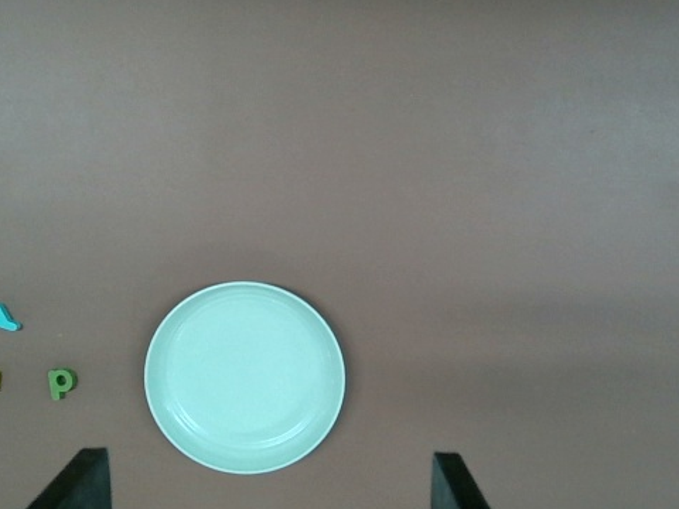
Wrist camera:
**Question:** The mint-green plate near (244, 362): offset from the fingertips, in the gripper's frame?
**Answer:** left 5.5 centimetres / down 8.5 centimetres / forward 38.9 centimetres

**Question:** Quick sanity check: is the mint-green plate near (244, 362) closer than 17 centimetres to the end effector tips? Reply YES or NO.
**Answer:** NO

